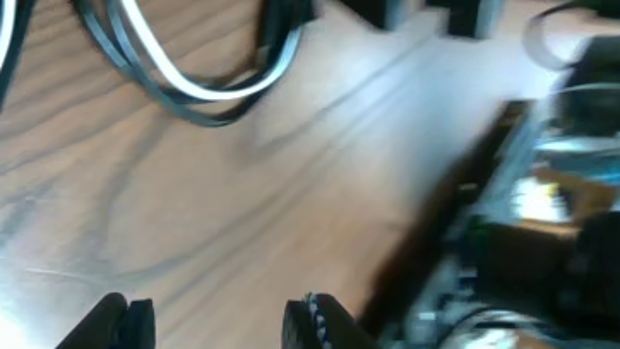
Query: Of the spot at pixel column 226, row 118 and the spot at pixel column 375, row 110, which one is farther from the camera?
A) the spot at pixel column 226, row 118
B) the spot at pixel column 375, row 110
Result: B
Query: Please tell me whether the spot at pixel column 288, row 245 or the spot at pixel column 494, row 81 is farther from the camera.
A) the spot at pixel column 288, row 245
B) the spot at pixel column 494, row 81
Result: B
Query: For my depth test, please say which of the spot at pixel column 576, row 343 and the spot at pixel column 249, row 317 is the farther object.
A) the spot at pixel column 576, row 343
B) the spot at pixel column 249, row 317
Result: A
Query: Is the spot at pixel column 194, row 168 nearer than 40 centimeters to the camera or not?
A) Yes
B) No
Result: A
Query: How far does the spot at pixel column 576, row 343 sit from the spot at pixel column 226, row 118?
A) 2.9 centimeters
B) 6.2 centimeters
C) 27.9 centimeters
D) 13.2 centimeters
Result: C
